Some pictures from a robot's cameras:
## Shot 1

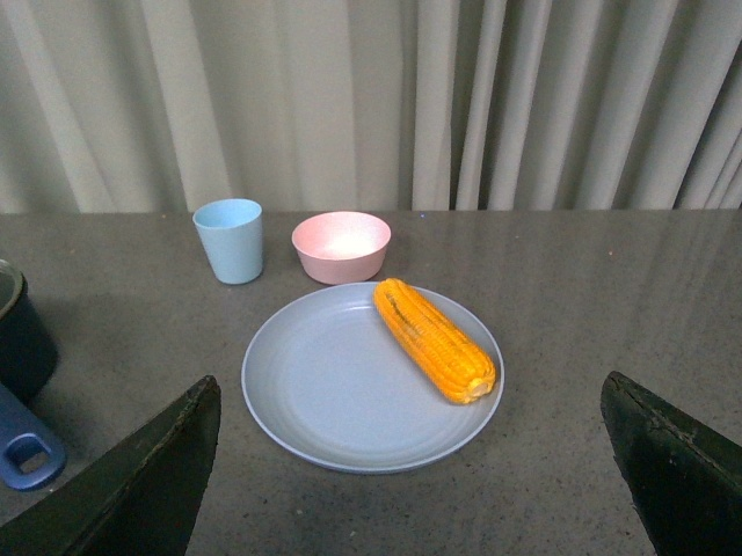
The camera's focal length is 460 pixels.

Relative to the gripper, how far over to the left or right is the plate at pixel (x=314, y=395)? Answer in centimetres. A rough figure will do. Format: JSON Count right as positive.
{"right_cm": -6}

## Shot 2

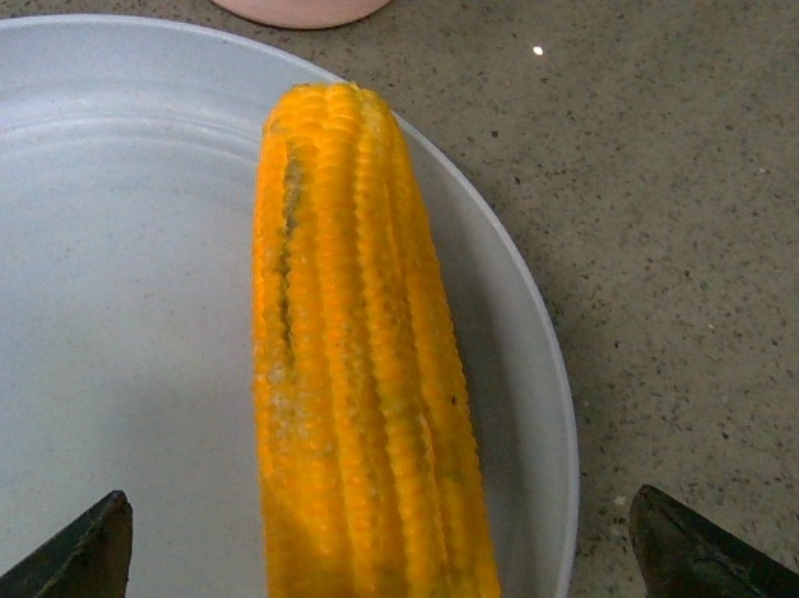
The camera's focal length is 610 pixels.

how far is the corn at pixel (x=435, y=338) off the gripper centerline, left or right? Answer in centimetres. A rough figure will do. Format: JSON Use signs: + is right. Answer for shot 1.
{"right_cm": 5}

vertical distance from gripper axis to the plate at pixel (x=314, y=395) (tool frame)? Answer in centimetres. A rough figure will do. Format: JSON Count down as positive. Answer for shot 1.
{"down_cm": 21}

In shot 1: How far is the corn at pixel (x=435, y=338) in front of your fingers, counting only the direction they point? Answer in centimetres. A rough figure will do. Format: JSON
{"result_cm": 25}

